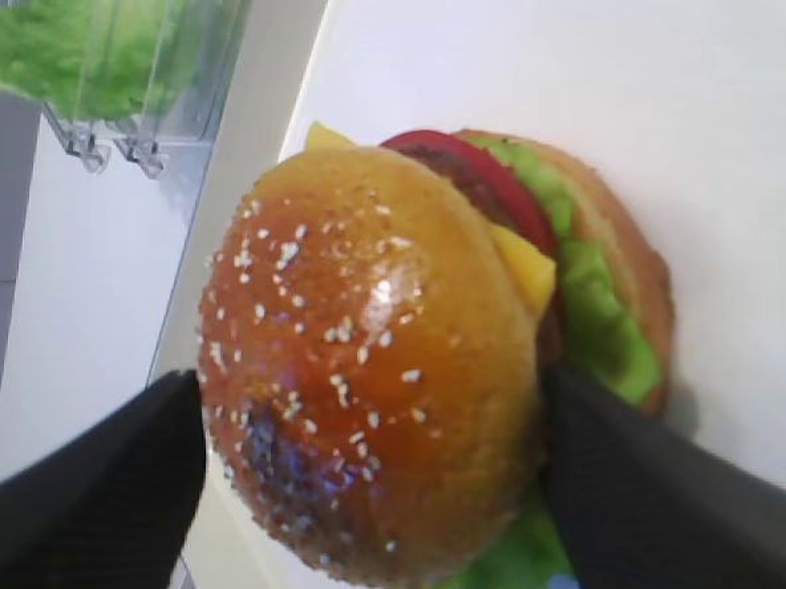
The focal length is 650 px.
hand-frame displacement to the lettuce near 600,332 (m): right: 0.048, then up: 0.013, then forward: 0.018
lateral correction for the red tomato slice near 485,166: right
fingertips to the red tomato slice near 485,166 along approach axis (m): 0.034
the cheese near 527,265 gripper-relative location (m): right: 0.027, then up: 0.034, then forward: 0.000
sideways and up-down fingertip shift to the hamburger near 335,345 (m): left: 0.005, then up: 0.027
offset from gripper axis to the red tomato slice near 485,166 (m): right: 0.025, then up: 0.044
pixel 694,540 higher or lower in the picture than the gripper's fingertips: lower
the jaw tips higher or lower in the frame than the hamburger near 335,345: lower
